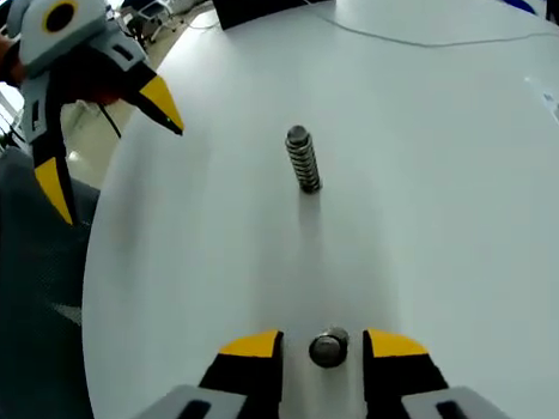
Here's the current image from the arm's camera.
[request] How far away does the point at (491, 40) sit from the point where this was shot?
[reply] 22.4 centimetres or so.
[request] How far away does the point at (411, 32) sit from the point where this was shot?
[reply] 25.5 centimetres or so.
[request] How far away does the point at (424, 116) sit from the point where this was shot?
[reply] 18.7 centimetres or so.
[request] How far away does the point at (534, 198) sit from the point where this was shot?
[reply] 12.8 centimetres or so.
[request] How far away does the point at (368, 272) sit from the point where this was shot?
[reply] 14.8 centimetres or so.
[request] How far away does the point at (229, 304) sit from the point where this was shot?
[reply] 16.2 centimetres or so.
